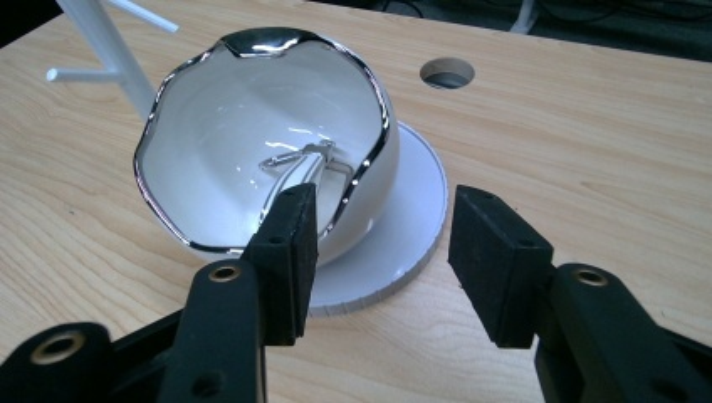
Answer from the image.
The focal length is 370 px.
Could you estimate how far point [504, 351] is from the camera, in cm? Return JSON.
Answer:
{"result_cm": 19.3}
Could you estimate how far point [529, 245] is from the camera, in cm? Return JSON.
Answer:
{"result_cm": 7.3}
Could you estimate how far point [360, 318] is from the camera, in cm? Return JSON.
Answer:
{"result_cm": 21.2}
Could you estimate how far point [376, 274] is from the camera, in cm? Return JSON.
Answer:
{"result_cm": 21.2}
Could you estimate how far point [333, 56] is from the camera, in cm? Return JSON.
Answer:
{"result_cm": 18.8}
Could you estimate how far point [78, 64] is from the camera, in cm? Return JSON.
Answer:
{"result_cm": 42.6}
